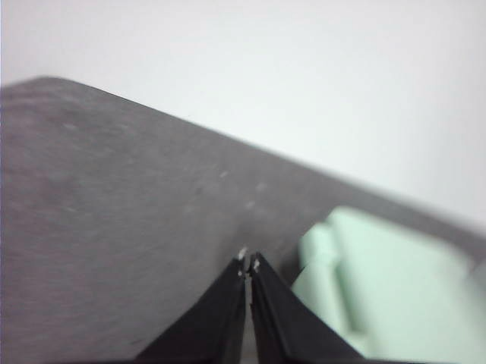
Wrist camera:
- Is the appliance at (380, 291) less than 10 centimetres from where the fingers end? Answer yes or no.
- No
